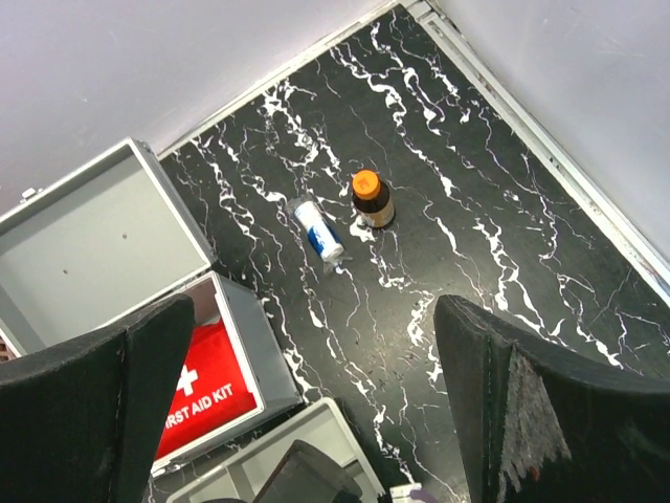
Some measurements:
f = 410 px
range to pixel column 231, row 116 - 0.654 m
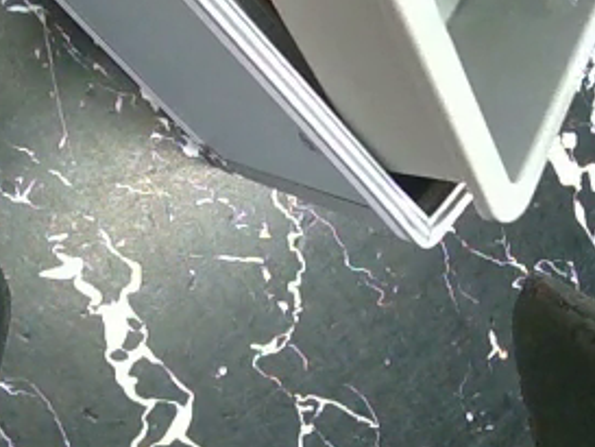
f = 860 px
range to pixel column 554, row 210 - 0.367 m
